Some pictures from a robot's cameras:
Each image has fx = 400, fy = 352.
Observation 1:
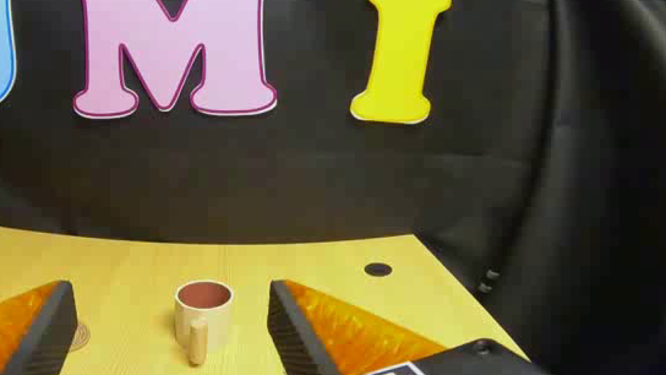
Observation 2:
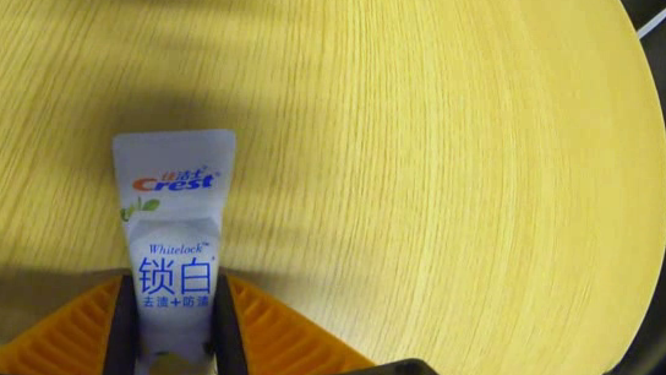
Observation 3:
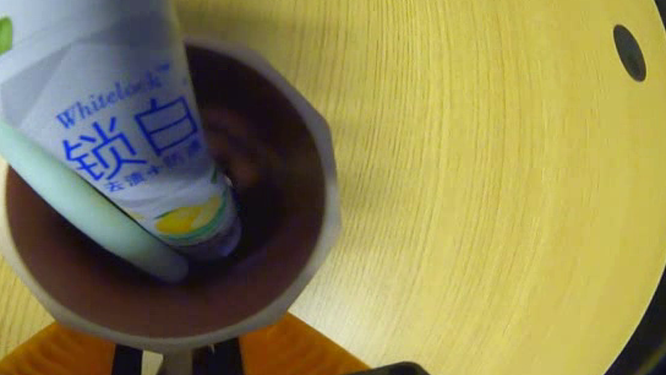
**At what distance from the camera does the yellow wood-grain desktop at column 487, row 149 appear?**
210 mm

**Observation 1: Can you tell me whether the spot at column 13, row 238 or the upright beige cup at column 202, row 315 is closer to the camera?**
The upright beige cup at column 202, row 315

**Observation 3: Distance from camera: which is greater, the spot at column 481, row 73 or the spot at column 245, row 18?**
The spot at column 481, row 73

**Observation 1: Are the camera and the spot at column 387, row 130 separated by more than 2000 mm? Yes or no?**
No

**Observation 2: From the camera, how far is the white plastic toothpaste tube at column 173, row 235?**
130 mm

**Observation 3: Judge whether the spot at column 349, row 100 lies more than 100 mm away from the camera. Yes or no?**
Yes

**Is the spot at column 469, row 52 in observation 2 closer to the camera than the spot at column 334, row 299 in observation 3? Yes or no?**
No

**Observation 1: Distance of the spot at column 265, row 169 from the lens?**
720 mm

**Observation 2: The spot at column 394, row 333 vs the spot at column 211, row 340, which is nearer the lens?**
The spot at column 211, row 340

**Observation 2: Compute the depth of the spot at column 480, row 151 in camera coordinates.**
214 mm

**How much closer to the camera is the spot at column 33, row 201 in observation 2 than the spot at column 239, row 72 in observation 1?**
486 mm

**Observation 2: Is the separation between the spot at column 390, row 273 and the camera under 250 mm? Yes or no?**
Yes

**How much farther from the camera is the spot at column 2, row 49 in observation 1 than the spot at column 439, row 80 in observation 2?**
237 mm

